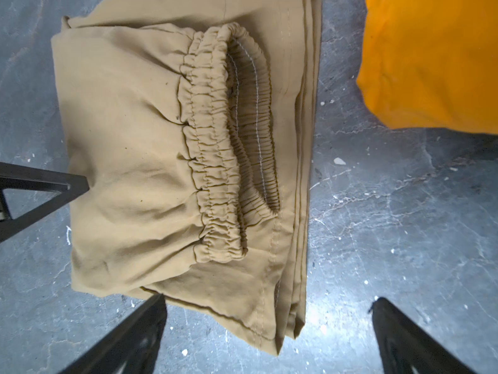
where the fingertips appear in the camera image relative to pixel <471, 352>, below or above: above
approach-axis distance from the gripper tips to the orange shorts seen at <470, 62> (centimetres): 4.0
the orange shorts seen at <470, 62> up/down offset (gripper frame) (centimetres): up 9.1
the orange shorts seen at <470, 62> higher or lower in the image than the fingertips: higher
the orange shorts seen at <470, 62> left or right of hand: right
